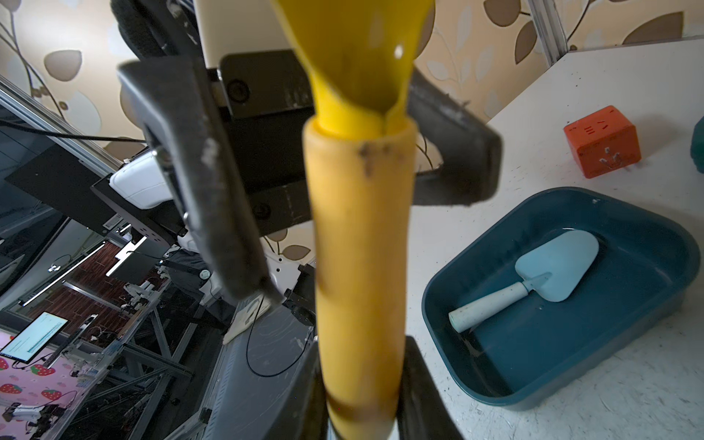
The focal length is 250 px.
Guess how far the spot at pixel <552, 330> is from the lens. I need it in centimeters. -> Approximately 27.4 cm.
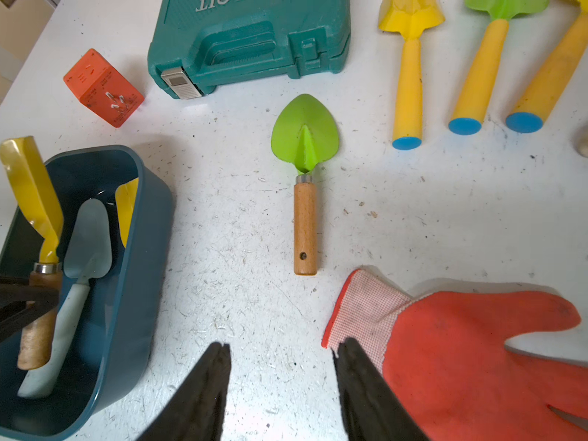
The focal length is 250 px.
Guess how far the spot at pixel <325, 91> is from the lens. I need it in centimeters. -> Approximately 28.8 cm.
